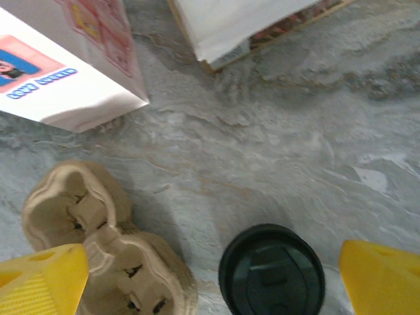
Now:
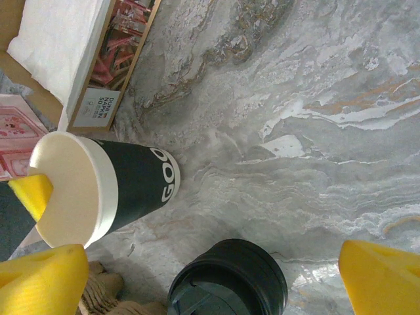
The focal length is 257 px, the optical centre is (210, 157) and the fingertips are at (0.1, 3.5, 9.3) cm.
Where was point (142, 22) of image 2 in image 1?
[313, 14]
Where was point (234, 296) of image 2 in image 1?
[312, 269]
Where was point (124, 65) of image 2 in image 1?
[273, 35]
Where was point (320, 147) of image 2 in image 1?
[401, 194]
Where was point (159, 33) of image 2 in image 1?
[315, 32]
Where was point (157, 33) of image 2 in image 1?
[313, 30]
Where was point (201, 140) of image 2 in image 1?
[302, 135]
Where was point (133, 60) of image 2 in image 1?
[280, 36]
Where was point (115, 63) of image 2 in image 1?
[273, 29]
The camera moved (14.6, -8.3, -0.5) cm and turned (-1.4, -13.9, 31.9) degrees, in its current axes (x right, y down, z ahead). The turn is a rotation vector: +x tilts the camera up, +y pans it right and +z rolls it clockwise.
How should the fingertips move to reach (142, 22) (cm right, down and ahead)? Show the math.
In image 1: (313, 14)
Lens distortion: small
Without the rotation = (313, 14) rotated by (1.4, 13.9, -31.9) degrees = (284, -63)
Parallax in x = 284 - 142 = 142 px
Pixels from centre = 284 - 210 = 74 px
Depth = (focal length · move right - pixels from centre · move ahead) / parallax = (257 · 14.6 - 74 · (-0.5)) / 142 = (3752.2 - (-37)) / 142 = 3789.2 / 142 = 26.7 cm
Right of the camera ≈ -7.2 cm
Down from the camera ≈ -14.2 cm
From the fingertips = (right, down, depth) - fingertips = (-7.2, -14.2, 26.7) - (0.1, 3.5, 9.3) = (-7.3, -17.7, 17.4) cm
Would closing now pinch that exact spot? no
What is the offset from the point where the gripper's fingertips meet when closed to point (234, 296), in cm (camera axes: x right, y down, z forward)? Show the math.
In image 1: (312, 269)
Lens distortion: small
Without the rotation = (312, 269) rotated by (1.4, 13.9, -31.9) degrees = (442, 180)
Parallax in x = 442 - 234 = 208 px
Pixels from centre = 442 - 210 = 232 px
Depth = (focal length · move right - pixels from centre · move ahead) / parallax = (257 · 14.6 - 232 · (-0.5)) / 208 = (3752.2 - (-116)) / 208 = 3868.2 / 208 = 18.6 cm
Right of the camera = (x - centre x) · depth / focal length = (234 - 210) · 18.6 / 257 = 1.7 cm
Down from the camera = (y - centre y) · depth / focal length = (296 - 157) · 18.6 / 257 = 10.1 cm
From the fingertips = (right, down, depth) - fingertips = (1.7, 10.1, 18.6) - (0.1, 3.5, 9.3) = (1.6, 6.6, 9.3) cm
Would closing now pinch that exact spot? no
